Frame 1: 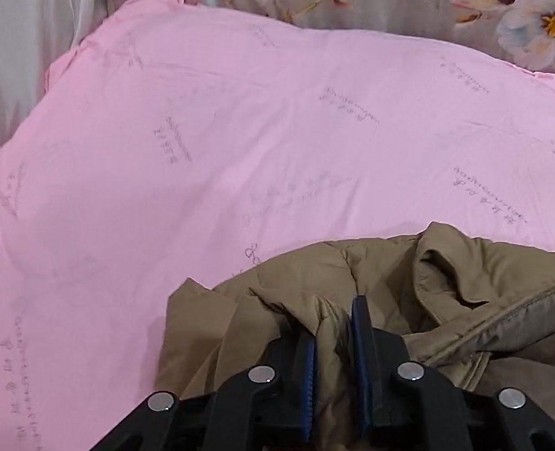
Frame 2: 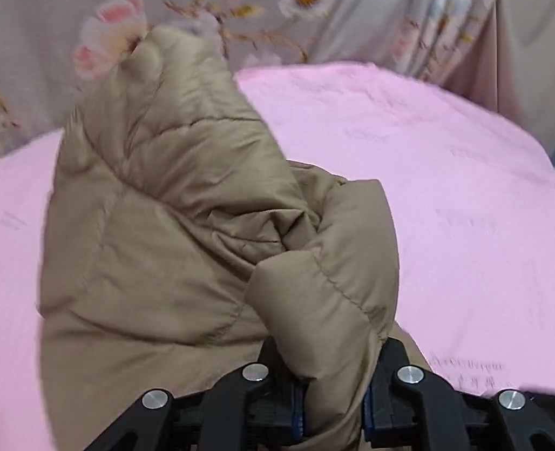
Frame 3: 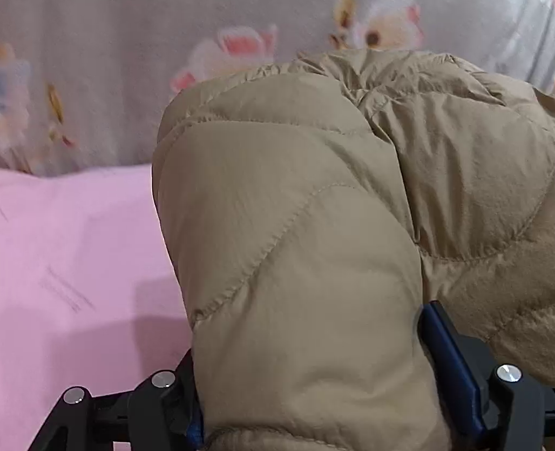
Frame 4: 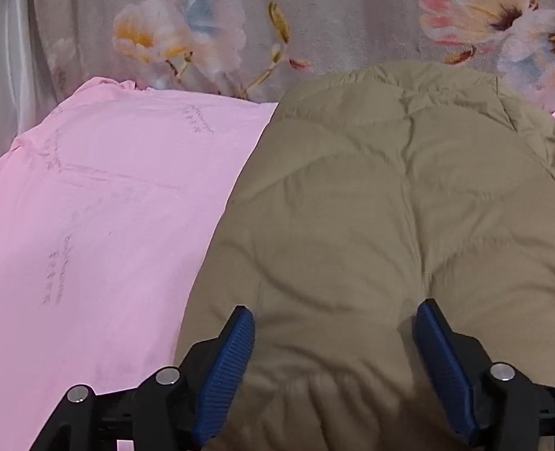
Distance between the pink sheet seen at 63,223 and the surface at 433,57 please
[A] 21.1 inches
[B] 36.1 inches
A
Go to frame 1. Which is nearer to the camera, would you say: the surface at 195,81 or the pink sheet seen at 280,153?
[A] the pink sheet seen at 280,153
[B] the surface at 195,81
A
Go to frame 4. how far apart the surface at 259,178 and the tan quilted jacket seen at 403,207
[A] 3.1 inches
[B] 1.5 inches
A
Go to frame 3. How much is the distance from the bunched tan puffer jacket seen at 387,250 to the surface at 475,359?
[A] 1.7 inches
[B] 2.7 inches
A
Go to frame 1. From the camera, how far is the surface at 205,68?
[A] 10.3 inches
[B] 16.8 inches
B
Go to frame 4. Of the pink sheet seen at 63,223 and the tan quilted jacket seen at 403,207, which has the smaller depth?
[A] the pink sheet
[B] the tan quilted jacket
B
